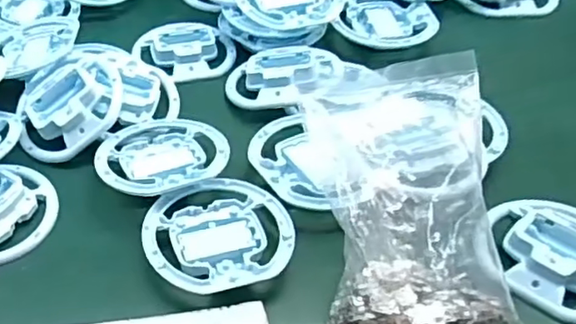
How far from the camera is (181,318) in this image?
1.272 feet

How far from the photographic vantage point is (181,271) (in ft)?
1.31

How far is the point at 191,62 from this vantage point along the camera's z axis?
0.60 m

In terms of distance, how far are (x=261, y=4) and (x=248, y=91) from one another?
0.307 feet

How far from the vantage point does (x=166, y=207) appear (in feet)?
1.46

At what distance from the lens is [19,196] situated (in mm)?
437

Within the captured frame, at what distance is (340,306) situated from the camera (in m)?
0.41

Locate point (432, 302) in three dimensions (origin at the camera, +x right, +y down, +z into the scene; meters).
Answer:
(0.088, 0.092, 0.409)

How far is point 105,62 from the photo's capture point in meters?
0.53

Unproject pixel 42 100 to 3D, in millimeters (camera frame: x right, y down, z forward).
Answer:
(-216, -55, 499)

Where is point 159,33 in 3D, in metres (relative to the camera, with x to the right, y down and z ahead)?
(-0.137, -0.133, 0.622)

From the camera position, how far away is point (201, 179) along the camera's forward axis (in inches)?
18.20

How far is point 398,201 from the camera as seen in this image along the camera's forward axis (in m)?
0.43
